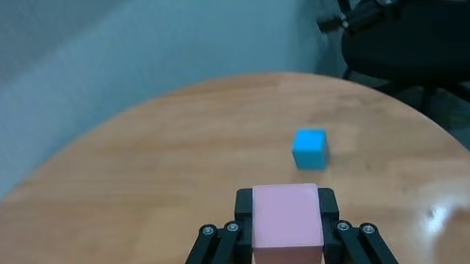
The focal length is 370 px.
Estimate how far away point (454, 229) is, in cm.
29.4
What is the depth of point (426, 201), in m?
0.320
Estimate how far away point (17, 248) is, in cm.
40.5
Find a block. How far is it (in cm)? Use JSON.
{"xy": [286, 213], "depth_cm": 15.6}
